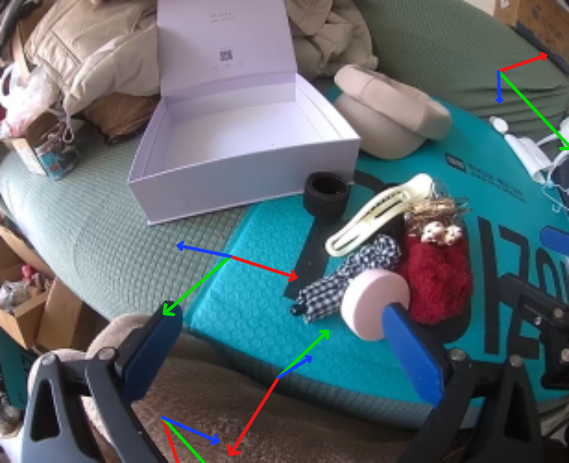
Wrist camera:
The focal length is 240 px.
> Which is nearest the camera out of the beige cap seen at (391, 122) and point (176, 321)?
Point (176, 321).
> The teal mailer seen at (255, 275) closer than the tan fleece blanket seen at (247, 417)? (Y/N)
N.
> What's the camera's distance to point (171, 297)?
About 18.9 cm.
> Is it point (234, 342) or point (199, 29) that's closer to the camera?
Going with point (234, 342).
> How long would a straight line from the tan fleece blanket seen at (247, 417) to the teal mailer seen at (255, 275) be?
That's roughly 11.2 cm.
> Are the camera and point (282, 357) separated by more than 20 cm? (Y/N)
N.
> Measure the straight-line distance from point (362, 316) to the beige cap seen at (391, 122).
~24.9 cm
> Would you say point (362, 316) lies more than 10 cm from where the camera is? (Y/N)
Y.
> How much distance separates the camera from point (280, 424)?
Maybe 12.3 cm.
